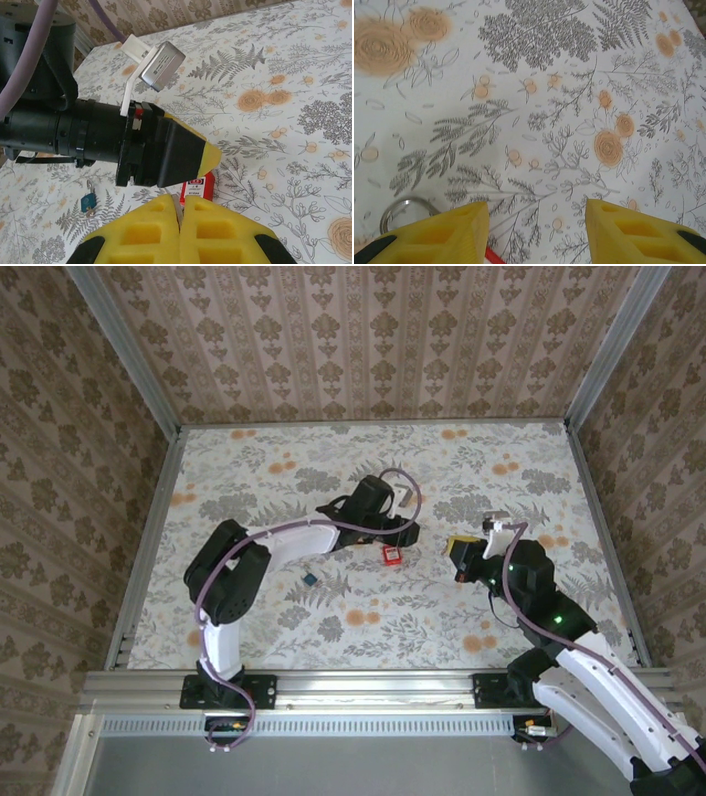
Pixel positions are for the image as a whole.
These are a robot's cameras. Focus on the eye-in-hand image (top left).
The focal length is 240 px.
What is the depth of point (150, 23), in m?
0.739
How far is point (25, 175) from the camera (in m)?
0.556
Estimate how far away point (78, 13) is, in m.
0.813
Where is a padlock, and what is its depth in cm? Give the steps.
Pixel: (200, 185)
Endpoints: (181, 191), (213, 185)
Apparent size = sqrt((213 - 181)**2 + (191 - 185)**2) = 33 px
True size ~ 4.5 cm
Depth = focal length * true size / apparent size = 240 * 4.5 / 33 = 32.7 cm
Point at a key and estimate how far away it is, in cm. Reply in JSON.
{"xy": [88, 202], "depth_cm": 39.7}
